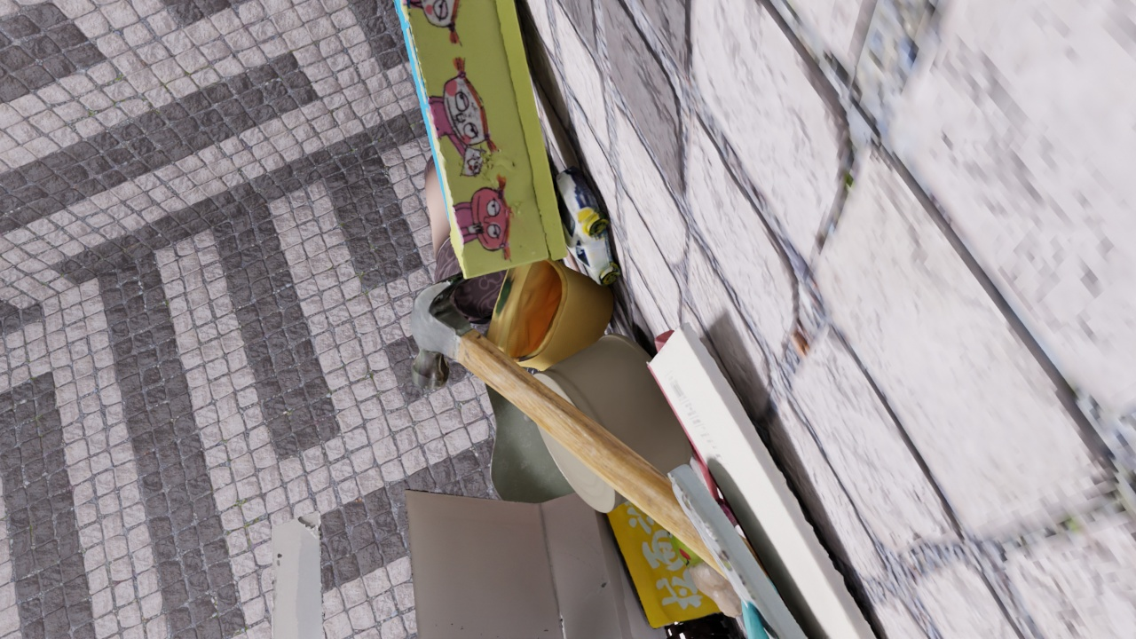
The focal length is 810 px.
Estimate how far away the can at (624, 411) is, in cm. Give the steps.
Edge pixels: (540, 371), (617, 507)
True size across the line of sight ~ 12.6 cm
Size in pixels = sqrt((617 - 540)**2 + (507 - 371)**2) = 156 px
Depth = focal length * true size / size in pixels = 810 * 12.6 / 156 = 65.4 cm
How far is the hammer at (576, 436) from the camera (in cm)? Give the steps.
Edge pixels: (418, 296), (722, 574)
True size across the line of sight ~ 29.2 cm
Size in pixels = sqrt((722 - 418)**2 + (574 - 296)**2) = 412 px
Depth = focal length * true size / size in pixels = 810 * 29.2 / 412 = 57.4 cm
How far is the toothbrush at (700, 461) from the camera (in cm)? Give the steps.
Edge pixels: (666, 330), (734, 526)
True size across the line of sight ~ 14.1 cm
Size in pixels = sqrt((734 - 666)**2 + (526 - 330)**2) = 207 px
Depth = focal length * true size / size in pixels = 810 * 14.1 / 207 = 55.2 cm
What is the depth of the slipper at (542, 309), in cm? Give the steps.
Edge pixels: (502, 283), (604, 335)
True size across the line of sight ~ 10.3 cm
Size in pixels = sqrt((604 - 502)**2 + (335 - 283)**2) = 114 px
Depth = focal length * true size / size in pixels = 810 * 10.3 / 114 = 73.2 cm
